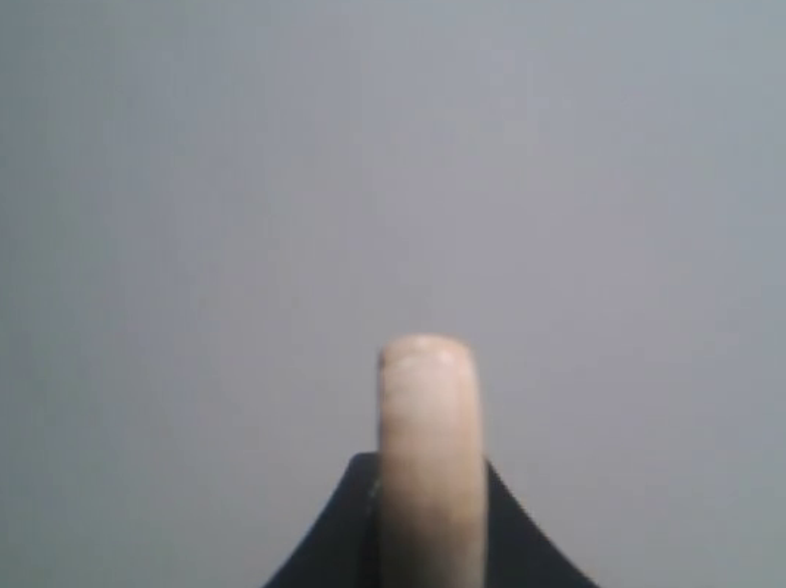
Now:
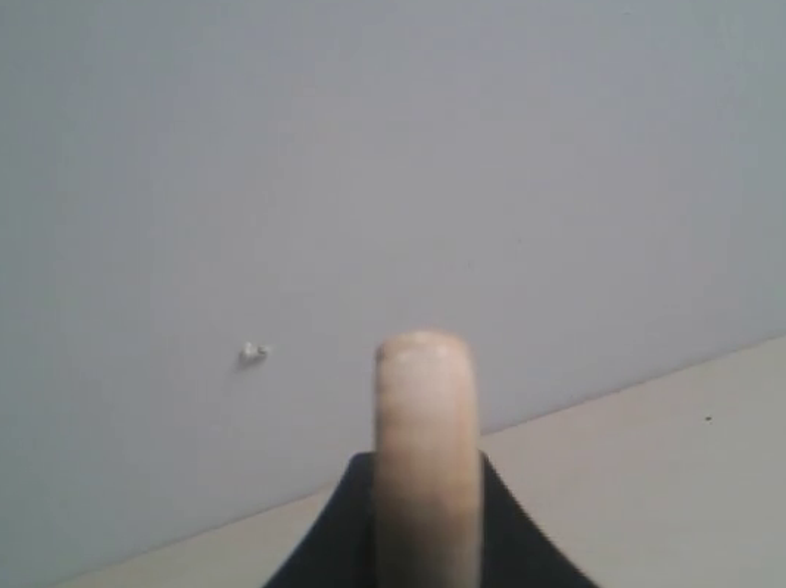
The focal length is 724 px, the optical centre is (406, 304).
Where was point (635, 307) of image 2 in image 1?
[754, 546]
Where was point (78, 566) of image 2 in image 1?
out of view
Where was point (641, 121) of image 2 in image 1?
[760, 403]
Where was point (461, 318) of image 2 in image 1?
[607, 522]
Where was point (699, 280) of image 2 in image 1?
out of view
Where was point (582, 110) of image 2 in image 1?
[711, 387]
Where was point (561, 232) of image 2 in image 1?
[692, 473]
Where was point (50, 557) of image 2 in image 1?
out of view
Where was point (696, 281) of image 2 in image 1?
out of view
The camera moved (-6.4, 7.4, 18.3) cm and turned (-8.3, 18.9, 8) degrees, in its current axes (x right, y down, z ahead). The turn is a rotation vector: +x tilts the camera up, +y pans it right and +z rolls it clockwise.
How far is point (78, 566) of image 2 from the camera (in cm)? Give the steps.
Same point in image 1: out of view, so can't triangulate
Depth ~ 65.0 cm
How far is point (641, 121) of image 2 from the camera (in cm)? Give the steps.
Same point in image 1: (760, 403)
Lens distortion: small
With the camera's turn undone = (760, 403) rotated by (8.3, -18.9, -8) degrees = (498, 263)
Parallax in x = 498 - 641 = -143 px
Pixels from centre = 498 - 406 = 92 px
Depth = (focal length * move right - pixels from centre * move ahead) / parallax = (724 * (-6.4) - 92 * 18.3) / (-143) = (-4633.6 - 1683.6) / (-143) = -6317.2 / (-143) = 44.2 cm
